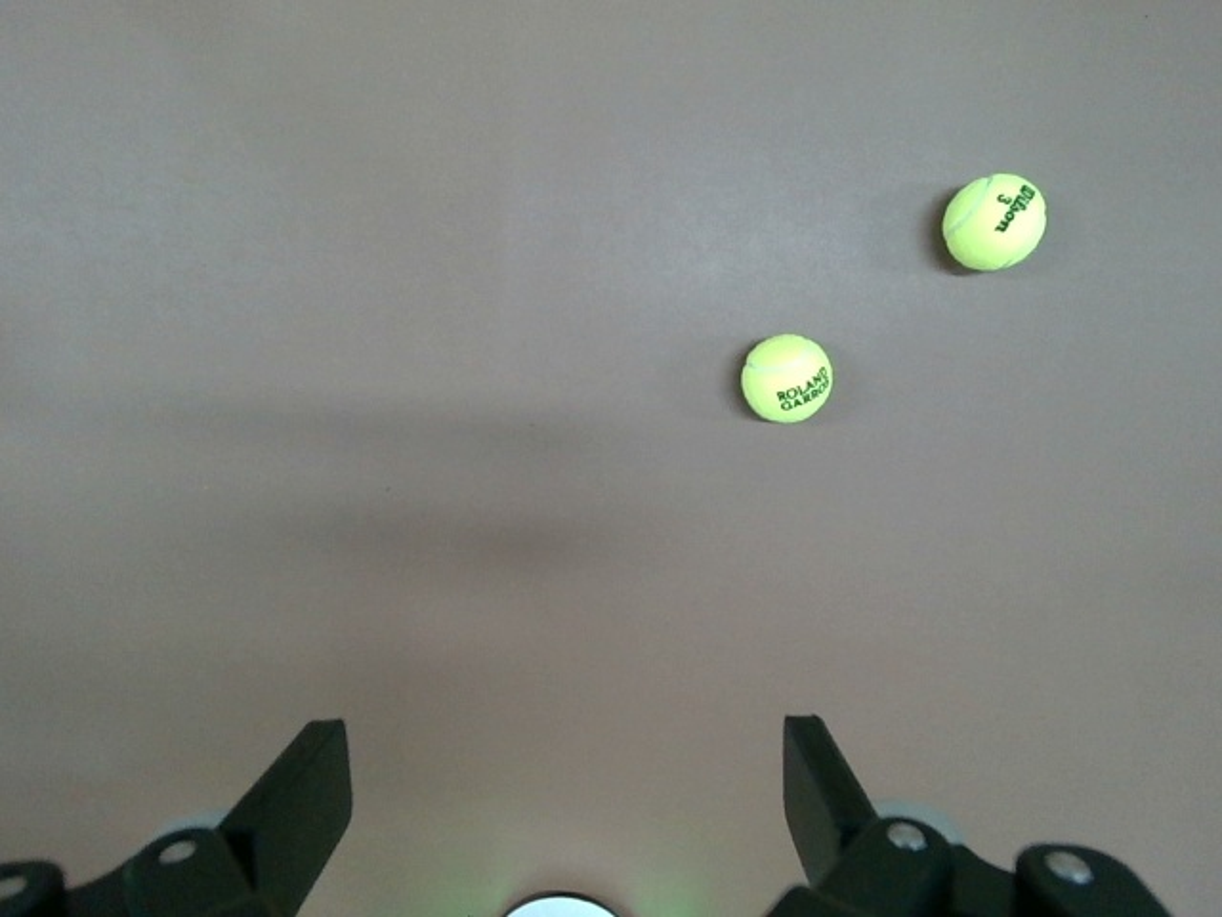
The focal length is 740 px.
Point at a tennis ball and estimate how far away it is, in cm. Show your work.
Position in the image: (995, 220)
Endpoints: (993, 174), (993, 270)
Span in pixels = 270 - 174 = 96 px
Real span: about 6.8 cm
Distance = focal length * real span / span in pixels = 740 * 6.8 / 96 = 52.4 cm
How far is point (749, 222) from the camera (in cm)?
58.8
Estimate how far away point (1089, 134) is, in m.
0.57
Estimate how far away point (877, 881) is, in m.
0.10
